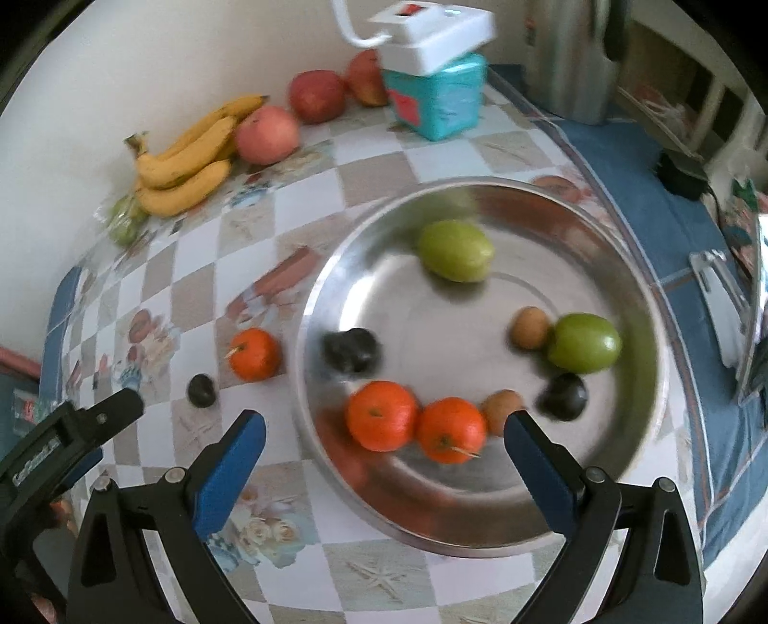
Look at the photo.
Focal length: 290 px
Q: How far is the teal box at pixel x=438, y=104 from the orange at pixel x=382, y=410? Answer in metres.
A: roughly 0.25 meters
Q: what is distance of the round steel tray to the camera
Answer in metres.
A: roughly 0.19 meters
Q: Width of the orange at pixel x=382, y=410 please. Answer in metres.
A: roughly 0.04 meters
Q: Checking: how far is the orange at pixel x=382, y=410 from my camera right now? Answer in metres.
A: roughly 0.15 meters
